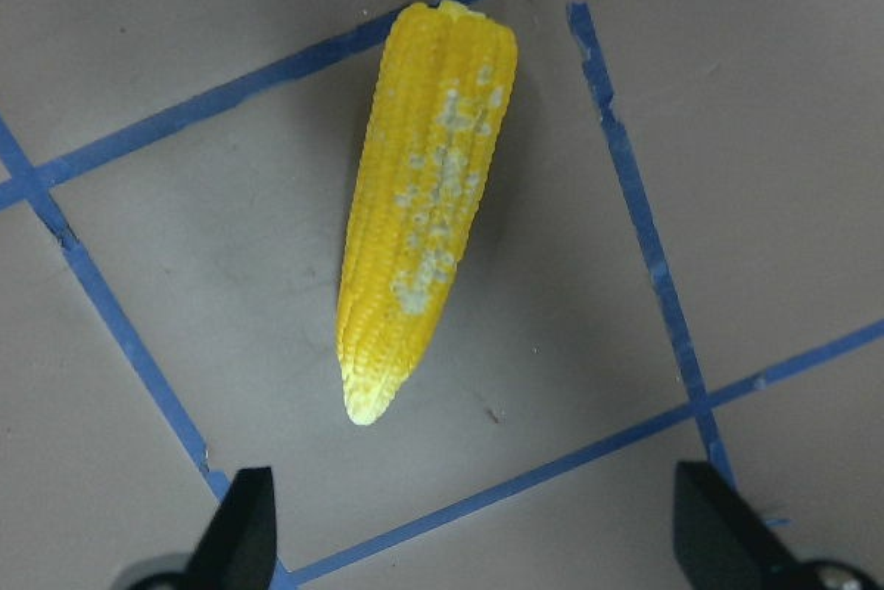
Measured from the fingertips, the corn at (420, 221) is 0.120 m away.
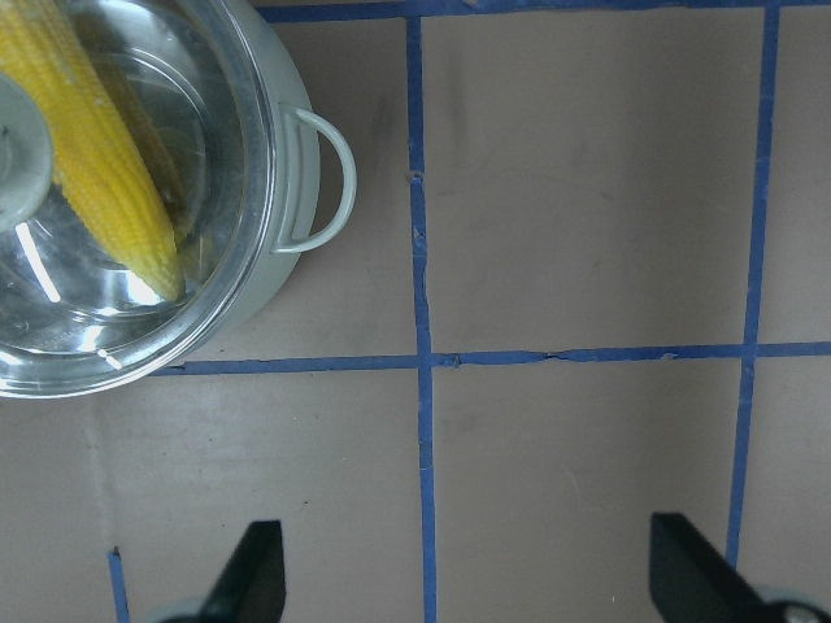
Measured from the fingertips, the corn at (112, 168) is 0.274 m away.
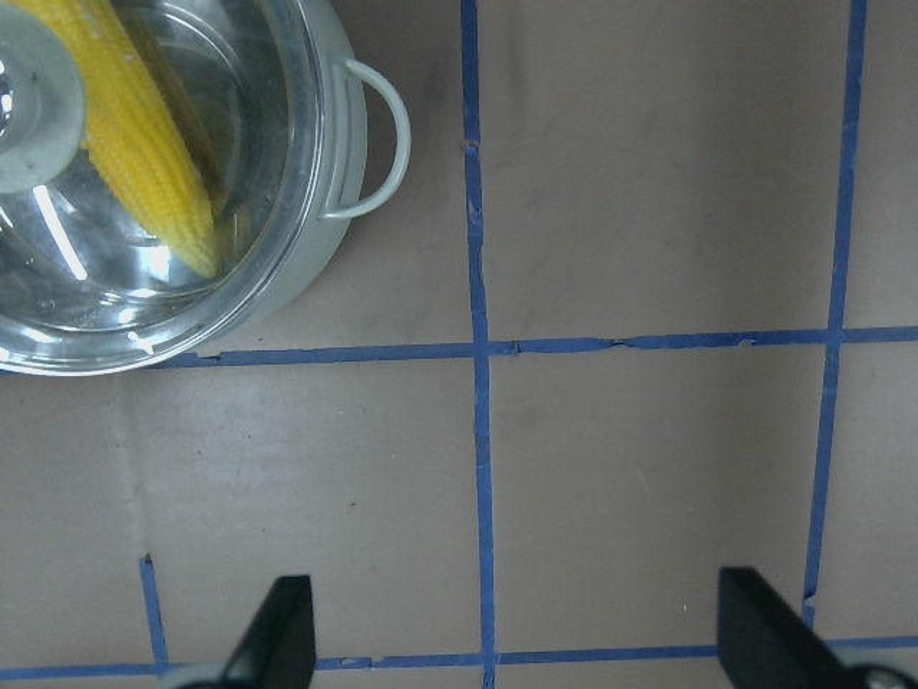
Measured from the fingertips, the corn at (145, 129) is 0.288 m away.
